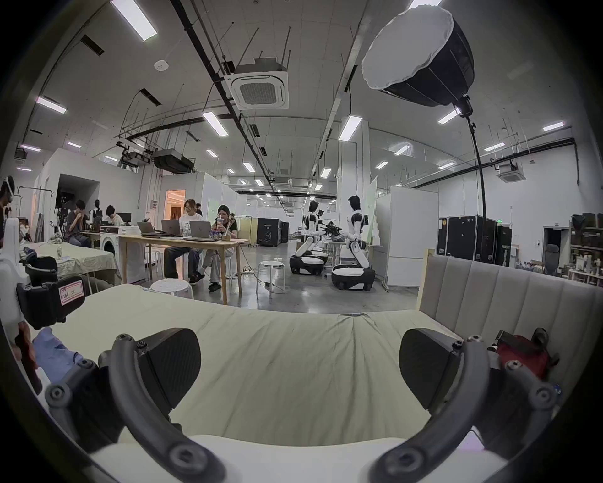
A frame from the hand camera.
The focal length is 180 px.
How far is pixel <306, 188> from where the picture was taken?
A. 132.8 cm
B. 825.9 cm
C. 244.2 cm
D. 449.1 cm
B. 825.9 cm
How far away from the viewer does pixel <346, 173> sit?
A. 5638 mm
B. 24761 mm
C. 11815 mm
A. 5638 mm
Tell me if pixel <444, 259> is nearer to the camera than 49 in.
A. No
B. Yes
B. Yes
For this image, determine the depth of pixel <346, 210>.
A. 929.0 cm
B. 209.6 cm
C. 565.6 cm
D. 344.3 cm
C. 565.6 cm
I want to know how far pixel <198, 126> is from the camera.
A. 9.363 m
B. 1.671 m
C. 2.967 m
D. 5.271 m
D. 5.271 m
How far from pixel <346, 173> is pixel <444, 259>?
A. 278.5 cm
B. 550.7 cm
B. 550.7 cm
